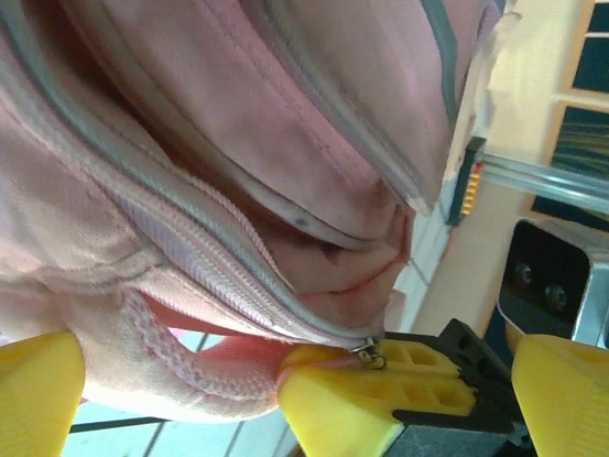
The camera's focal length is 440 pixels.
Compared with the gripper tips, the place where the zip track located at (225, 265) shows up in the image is higher.
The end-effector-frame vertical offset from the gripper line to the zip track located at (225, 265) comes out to 0.7 inches up.
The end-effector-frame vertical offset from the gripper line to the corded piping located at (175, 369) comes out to 0.7 inches down.
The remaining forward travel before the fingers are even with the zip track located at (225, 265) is 0.3 inches.
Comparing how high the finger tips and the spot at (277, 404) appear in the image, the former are higher.
